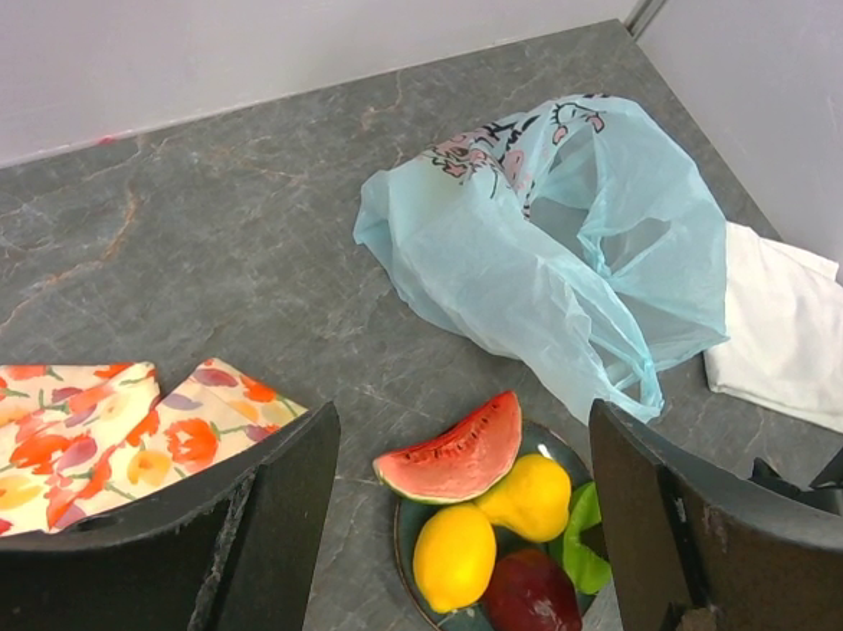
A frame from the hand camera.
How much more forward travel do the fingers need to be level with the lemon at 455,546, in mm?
83
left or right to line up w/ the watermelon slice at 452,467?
left
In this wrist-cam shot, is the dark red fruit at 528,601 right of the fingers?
Yes
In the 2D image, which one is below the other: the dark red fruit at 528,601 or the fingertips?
The dark red fruit at 528,601
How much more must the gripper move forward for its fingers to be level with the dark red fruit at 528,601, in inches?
1.9
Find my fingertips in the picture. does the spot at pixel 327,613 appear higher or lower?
Lower
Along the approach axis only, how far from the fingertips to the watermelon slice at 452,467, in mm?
148
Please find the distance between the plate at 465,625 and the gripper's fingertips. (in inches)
15.6
